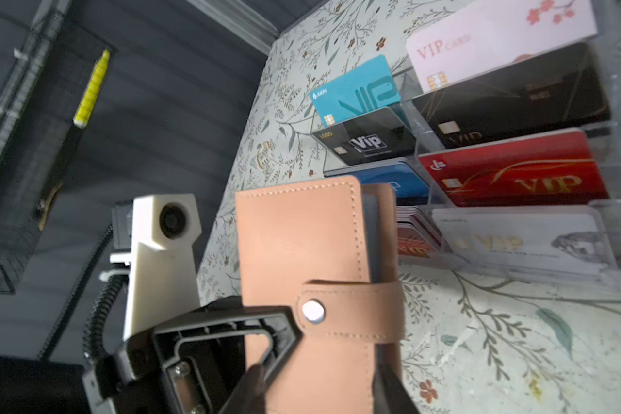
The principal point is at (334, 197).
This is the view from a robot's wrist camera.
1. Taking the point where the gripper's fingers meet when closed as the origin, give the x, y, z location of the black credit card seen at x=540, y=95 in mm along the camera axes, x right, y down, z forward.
107, -96, 63
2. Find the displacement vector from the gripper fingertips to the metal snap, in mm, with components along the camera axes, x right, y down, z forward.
-2, -5, 44
